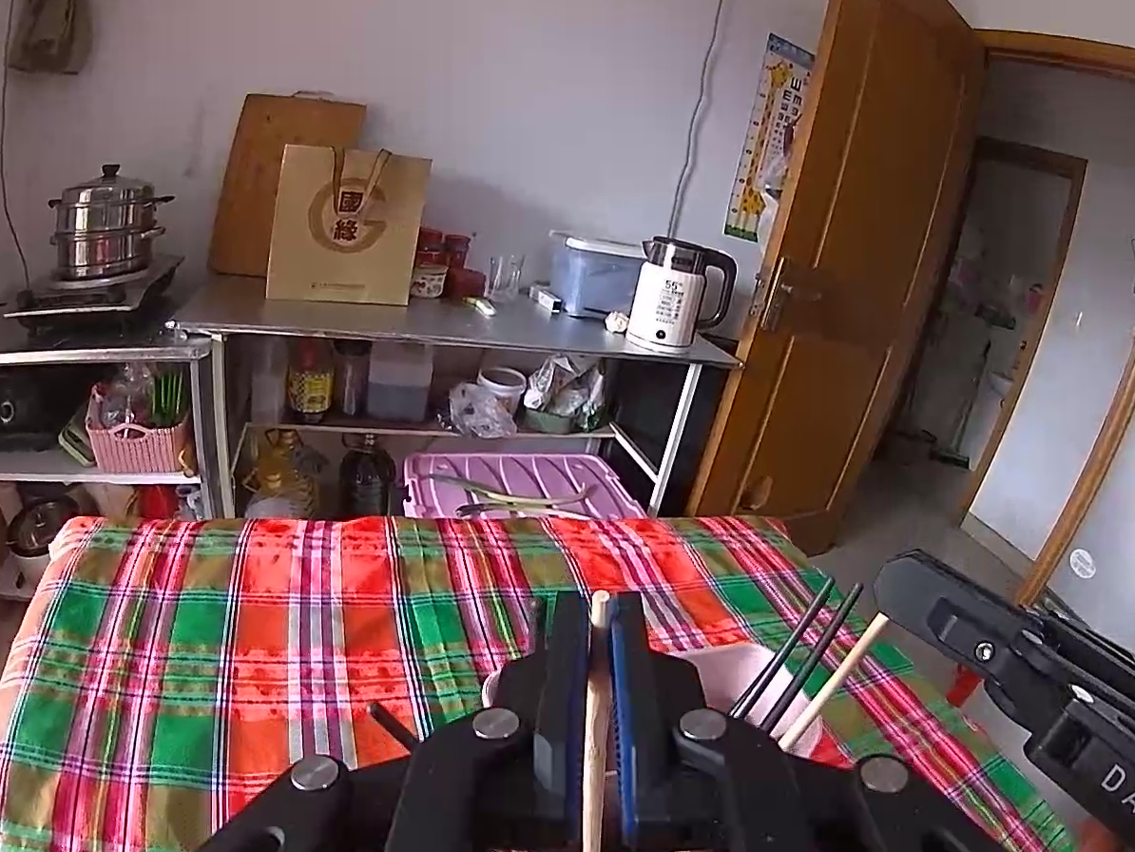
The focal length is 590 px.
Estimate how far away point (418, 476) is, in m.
1.32
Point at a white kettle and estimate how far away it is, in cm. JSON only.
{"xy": [669, 287], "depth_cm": 118.5}
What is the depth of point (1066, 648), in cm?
12.8
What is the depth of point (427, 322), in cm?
109.0
